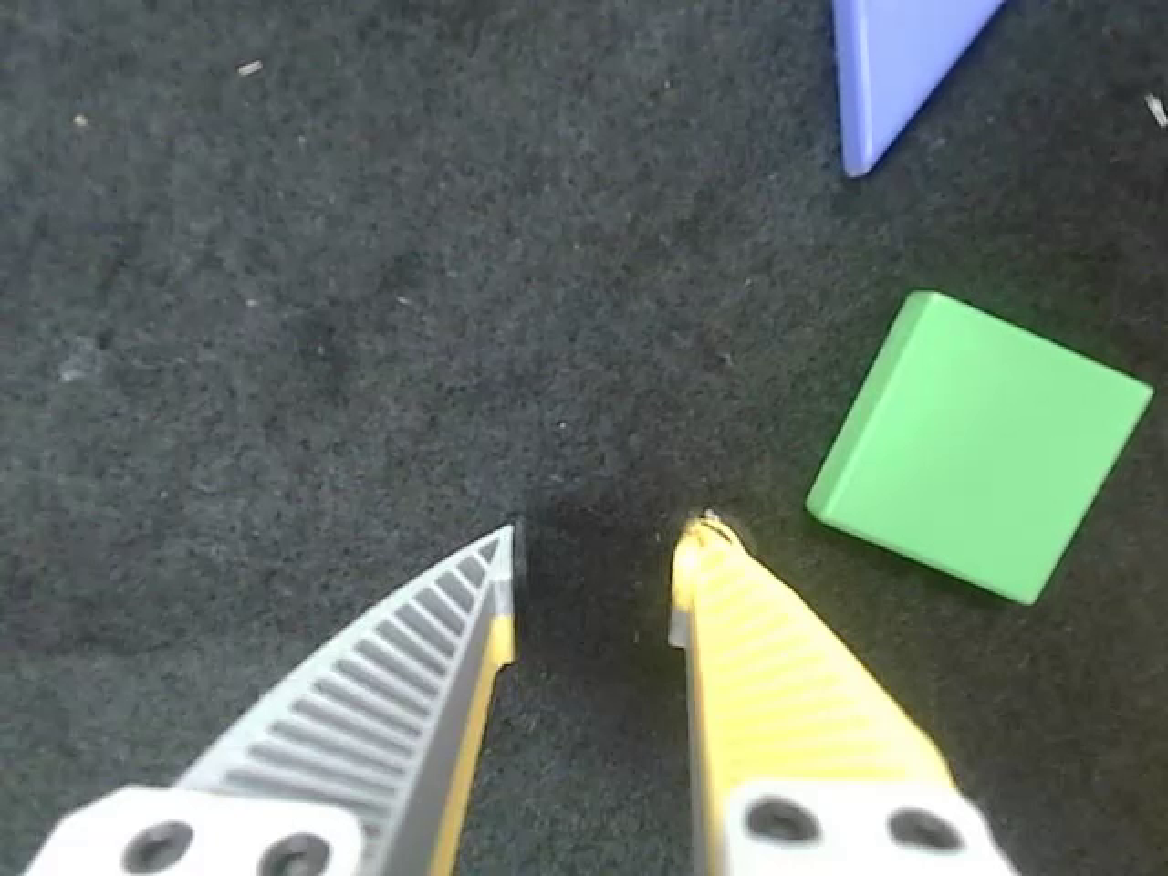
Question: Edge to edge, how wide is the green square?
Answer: 39 millimeters

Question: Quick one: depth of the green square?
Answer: 127 millimeters

